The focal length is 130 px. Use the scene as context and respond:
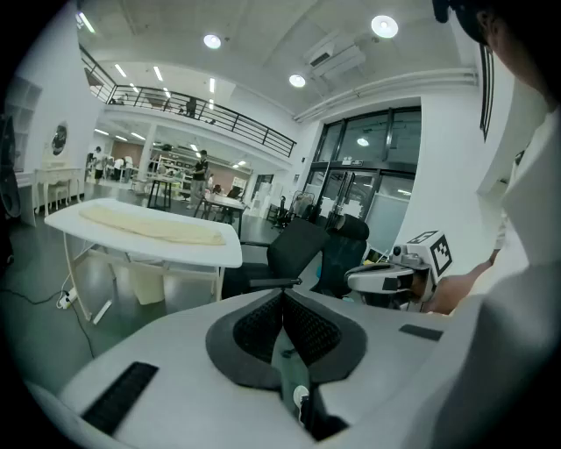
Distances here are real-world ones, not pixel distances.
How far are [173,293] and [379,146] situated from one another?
4.901 meters

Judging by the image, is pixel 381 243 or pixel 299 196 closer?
pixel 381 243

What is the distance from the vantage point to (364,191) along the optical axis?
302.9 centimetres

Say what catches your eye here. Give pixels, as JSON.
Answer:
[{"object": "pants", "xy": [149, 227]}]

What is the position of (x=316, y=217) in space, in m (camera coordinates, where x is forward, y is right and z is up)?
(4.229, 1.149, 0.183)

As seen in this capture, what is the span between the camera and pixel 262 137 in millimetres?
4844

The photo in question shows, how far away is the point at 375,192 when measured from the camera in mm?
2794

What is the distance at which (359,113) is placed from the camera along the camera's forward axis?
313.6 centimetres

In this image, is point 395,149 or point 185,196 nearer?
point 395,149

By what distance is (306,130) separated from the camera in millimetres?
4971

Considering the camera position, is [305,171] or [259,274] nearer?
[259,274]

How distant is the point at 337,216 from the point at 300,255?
10.056ft

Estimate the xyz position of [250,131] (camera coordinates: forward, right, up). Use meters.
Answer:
(4.553, -1.233, 3.615)

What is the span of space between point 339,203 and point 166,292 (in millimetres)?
3996

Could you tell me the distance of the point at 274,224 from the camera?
16.828ft

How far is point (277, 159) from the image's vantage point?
17.064 feet

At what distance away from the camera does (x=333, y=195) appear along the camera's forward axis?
3.822 metres

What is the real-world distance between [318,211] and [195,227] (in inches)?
152.38
